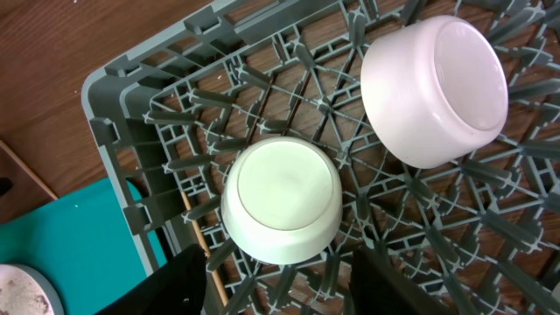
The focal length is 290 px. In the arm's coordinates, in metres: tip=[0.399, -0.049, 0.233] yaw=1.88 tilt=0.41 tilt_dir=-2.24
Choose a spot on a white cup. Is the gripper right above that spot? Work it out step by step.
White cup: pixel (434, 86)
Where the gripper would land: (319, 182)
Offset right in the picture: about 0.075 m
Offset up in the picture: about 0.073 m
Picture right, in the arm's axes = (cos(yaw), sin(yaw)) = (cos(1.88), sin(1.88)) = (-0.304, 0.953)
Picture up, in the arm's axes = (-sin(yaw), cos(yaw)) = (-0.953, -0.304)
Move = offset right * picture right + offset up * picture up = 0.075 * (-0.304, 0.953) + 0.073 * (-0.953, -0.304) = (-0.092, 0.049) m
New position = tip + move = (0.399, -0.049) + (-0.092, 0.049) = (0.307, 0.000) m
Length of the move = sqrt((-0.092)^2 + 0.049^2) = 0.104 m
Lined up (within 0.02 m)? 0.104 >= 0.02, so no
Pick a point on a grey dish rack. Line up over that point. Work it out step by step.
Grey dish rack: pixel (166, 115)
Where the gripper would land: (319, 182)
Offset right in the picture: about -0.163 m
Offset up in the picture: about 0.058 m
Picture right, in the arm's axes = (cos(yaw), sin(yaw)) = (cos(1.88), sin(1.88)) = (-0.304, 0.953)
Picture up, in the arm's axes = (-sin(yaw), cos(yaw)) = (-0.953, -0.304)
Move = offset right * picture right + offset up * picture up = -0.163 * (-0.304, 0.953) + 0.058 * (-0.953, -0.304) = (-0.006, -0.173) m
New position = tip + move = (0.399, -0.049) + (-0.006, -0.173) = (0.393, -0.222) m
Length of the move = sqrt((-0.006)^2 + (-0.173)^2) = 0.173 m
Already lined up (within 0.02 m)? 0.173 >= 0.02, so no
